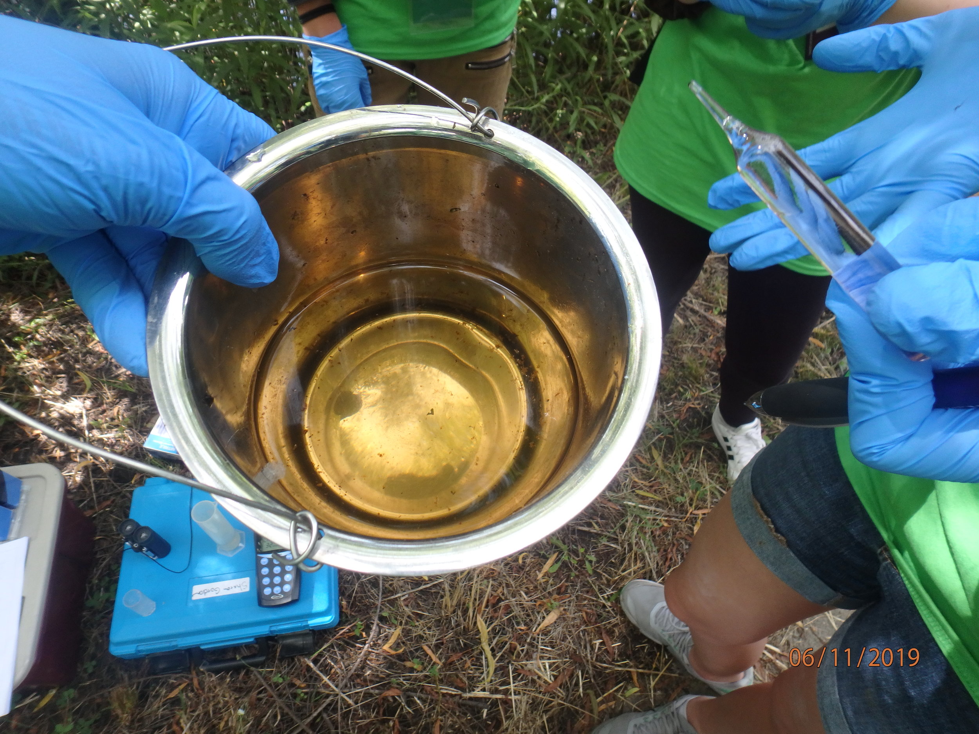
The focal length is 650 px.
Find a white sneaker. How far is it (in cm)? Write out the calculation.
Location: (668, 628)
Edges: (623, 586), (734, 689)
Size in the image = √((734 - 623)² + (689 - 586)²) = 151 px
Real size ≈ 22.1 cm
Depth = focal length × real size / size in the image = 650 × 22.1 / 151 = 95.1 cm
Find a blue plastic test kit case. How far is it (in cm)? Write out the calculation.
Location: (208, 580)
Edges: (122, 561), (334, 625)
Size in the image = √((334 - 122)² + (625 - 561)²) = 221 px
Real size ≈ 29.0 cm
Depth = focal length × real size / size in the image = 650 × 29.0 / 221 = 85.3 cm
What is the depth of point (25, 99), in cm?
46.4
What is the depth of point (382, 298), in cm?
84.1
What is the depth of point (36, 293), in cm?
108.8
